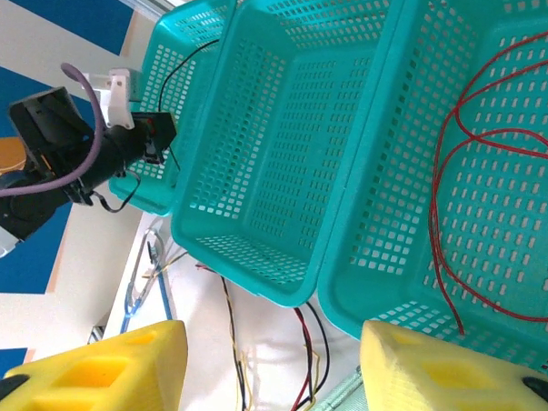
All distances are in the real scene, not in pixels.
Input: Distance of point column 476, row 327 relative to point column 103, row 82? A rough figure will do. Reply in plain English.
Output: The distance is about 50 cm.
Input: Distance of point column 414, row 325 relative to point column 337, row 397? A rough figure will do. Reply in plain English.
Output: The distance is about 9 cm.
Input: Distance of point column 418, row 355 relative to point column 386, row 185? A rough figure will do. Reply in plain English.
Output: The distance is about 27 cm.
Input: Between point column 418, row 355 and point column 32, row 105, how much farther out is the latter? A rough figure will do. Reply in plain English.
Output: Roughly 31 cm.
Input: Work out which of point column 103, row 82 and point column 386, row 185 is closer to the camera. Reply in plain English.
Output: It looks like point column 386, row 185 is nearer.
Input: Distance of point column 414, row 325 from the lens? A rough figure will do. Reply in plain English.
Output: 29 cm or so.
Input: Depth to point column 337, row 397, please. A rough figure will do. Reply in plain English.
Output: That's 30 cm.
